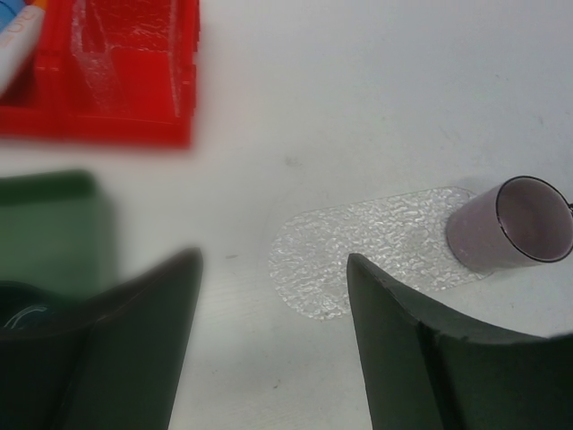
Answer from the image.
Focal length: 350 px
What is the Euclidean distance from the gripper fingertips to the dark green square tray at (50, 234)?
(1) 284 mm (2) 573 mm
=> 1
